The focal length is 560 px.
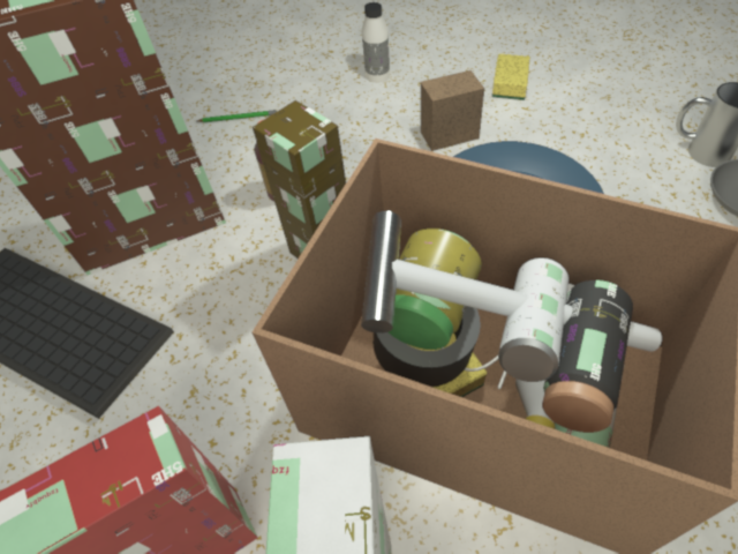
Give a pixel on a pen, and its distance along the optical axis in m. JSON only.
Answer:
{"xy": [236, 115], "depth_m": 0.989}

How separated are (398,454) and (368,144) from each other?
0.542 m

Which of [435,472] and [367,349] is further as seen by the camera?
[367,349]

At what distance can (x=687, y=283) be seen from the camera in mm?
571

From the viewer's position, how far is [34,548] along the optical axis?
1.265ft

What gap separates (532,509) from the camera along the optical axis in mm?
542

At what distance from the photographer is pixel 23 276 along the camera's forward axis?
2.617 ft

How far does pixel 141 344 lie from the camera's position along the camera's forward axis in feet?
2.347

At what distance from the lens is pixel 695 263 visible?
54.7 cm

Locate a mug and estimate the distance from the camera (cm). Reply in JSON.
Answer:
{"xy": [722, 122], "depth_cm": 79.2}

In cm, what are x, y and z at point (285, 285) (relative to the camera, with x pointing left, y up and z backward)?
(7.2, -0.8, -49.8)

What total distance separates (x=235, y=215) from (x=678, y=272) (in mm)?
607

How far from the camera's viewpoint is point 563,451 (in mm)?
412

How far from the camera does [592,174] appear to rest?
835 mm

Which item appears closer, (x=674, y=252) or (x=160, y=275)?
(x=674, y=252)

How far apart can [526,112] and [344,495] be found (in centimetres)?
81.8

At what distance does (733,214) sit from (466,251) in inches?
19.10

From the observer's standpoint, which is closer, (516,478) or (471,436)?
(471,436)

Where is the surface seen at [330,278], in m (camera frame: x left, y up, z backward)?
(0.039, -0.002, -0.588)

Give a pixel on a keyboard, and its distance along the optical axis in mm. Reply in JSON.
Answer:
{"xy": [51, 330], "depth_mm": 738}

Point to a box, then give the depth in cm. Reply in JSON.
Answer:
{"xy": [451, 110], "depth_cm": 86.0}
